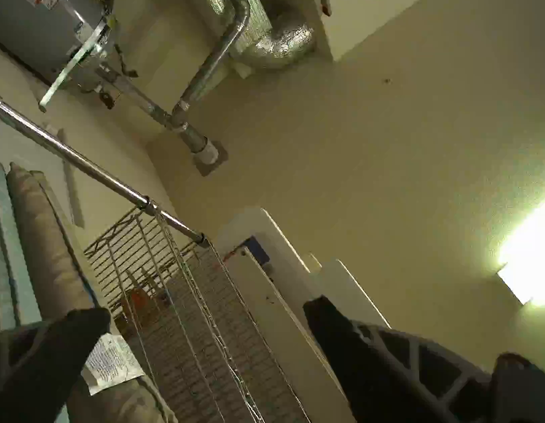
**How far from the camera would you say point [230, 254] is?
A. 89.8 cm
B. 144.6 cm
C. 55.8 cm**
A.

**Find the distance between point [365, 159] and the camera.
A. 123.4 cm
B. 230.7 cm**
B.

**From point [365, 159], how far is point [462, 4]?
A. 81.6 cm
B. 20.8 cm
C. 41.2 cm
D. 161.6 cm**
D.

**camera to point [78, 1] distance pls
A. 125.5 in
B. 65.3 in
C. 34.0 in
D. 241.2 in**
B.

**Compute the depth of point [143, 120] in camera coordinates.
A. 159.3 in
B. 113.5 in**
B.

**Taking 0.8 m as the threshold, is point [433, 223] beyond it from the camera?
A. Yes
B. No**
A.

